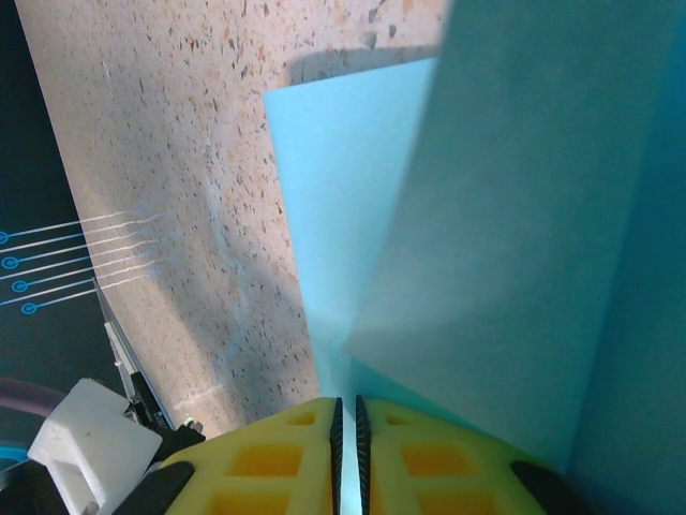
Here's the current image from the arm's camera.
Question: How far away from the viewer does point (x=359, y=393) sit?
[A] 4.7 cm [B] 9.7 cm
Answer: B

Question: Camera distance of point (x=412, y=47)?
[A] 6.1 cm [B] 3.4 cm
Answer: A

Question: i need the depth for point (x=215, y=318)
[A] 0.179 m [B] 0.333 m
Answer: A

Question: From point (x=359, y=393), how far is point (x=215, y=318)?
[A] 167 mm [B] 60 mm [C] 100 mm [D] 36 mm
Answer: C

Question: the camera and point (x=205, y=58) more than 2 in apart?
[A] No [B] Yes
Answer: B

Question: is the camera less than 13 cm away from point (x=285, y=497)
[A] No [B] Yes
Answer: B

